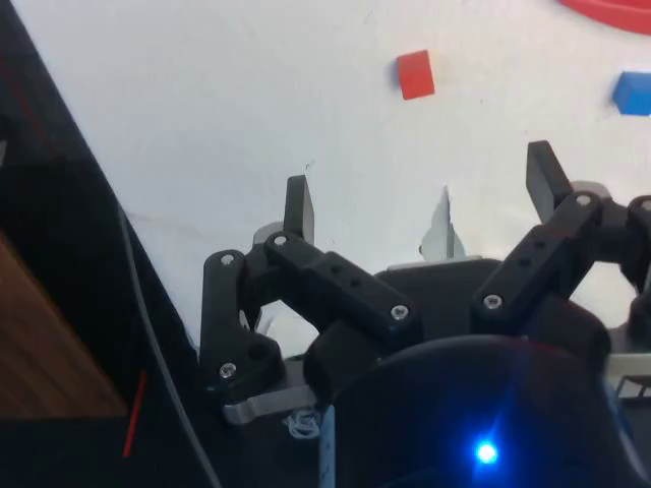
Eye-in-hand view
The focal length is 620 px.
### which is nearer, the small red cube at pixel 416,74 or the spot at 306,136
The small red cube at pixel 416,74

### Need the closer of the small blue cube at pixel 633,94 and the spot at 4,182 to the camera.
The small blue cube at pixel 633,94

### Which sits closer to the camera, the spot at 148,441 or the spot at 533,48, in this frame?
The spot at 533,48

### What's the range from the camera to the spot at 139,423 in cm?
115 cm

